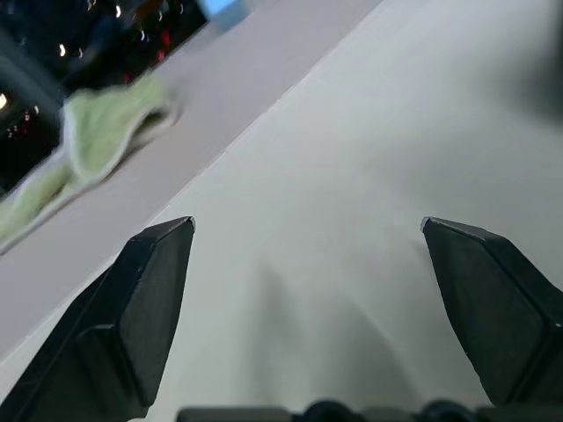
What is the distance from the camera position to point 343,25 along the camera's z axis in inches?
10.81

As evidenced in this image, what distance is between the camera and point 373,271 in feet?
0.42

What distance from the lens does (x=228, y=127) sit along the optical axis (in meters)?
0.27

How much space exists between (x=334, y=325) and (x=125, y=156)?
0.972 ft

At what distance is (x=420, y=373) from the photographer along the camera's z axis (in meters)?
0.10

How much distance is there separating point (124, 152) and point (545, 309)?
0.34 meters

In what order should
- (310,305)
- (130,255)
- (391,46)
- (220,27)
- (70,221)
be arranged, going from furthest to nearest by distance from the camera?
(220,27) → (70,221) → (391,46) → (310,305) → (130,255)

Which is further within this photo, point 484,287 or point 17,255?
point 17,255

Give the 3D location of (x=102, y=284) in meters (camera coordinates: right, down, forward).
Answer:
(-0.034, 0.014, 0.066)

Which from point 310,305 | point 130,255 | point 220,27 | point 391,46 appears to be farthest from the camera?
point 220,27

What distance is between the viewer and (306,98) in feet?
0.76

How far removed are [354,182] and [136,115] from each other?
0.863 ft

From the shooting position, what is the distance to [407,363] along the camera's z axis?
3.95 inches

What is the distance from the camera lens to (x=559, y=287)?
0.303 ft

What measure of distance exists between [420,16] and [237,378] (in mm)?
231

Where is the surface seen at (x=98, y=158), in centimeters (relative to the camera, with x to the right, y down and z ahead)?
(-17.6, -5.1, 33.4)

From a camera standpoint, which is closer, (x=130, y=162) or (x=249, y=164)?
(x=249, y=164)

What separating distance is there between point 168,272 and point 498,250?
0.07 m

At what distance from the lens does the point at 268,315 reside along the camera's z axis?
0.14 meters

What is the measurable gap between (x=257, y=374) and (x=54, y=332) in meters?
0.08

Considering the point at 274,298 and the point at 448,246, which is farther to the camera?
the point at 274,298

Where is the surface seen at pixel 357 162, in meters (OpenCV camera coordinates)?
(0.037, -0.024, 0.167)

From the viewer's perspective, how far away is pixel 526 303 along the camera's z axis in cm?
6.3
